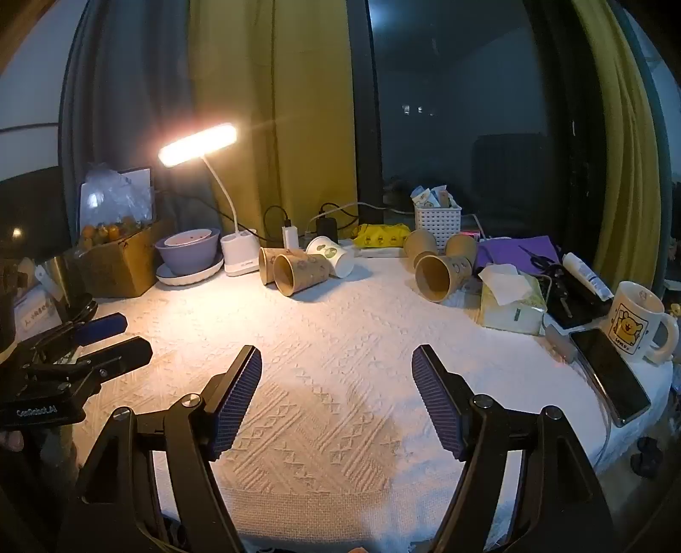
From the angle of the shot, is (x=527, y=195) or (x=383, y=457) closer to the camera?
(x=383, y=457)

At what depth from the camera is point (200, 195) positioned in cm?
56.7

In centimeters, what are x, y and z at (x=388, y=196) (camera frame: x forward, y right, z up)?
(68.7, 13.7, 22.5)

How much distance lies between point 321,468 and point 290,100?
64.8 centimetres

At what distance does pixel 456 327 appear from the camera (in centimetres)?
33.2

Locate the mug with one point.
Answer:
[634, 323]

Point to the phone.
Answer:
(609, 374)

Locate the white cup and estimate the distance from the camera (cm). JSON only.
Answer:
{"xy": [331, 253], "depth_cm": 49.9}

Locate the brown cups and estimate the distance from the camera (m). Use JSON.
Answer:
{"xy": [298, 272], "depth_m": 0.432}

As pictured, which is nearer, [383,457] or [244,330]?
[383,457]

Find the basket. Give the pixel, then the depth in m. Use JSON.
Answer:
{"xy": [439, 221], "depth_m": 0.525}

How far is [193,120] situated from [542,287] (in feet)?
2.651

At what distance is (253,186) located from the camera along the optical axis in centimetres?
55.0

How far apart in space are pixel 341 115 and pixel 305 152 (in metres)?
0.123

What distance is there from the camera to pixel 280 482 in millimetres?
161

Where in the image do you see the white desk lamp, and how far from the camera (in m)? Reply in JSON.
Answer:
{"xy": [238, 255], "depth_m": 0.569}

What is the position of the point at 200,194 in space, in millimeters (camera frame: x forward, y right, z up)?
(566, -343, 211)

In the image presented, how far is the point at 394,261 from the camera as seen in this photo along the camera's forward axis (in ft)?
1.832

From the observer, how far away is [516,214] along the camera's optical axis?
2.591ft

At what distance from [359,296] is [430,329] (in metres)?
0.140

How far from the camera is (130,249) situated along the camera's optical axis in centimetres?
42.9

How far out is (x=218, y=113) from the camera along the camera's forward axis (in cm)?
46.5

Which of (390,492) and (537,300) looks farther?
(537,300)
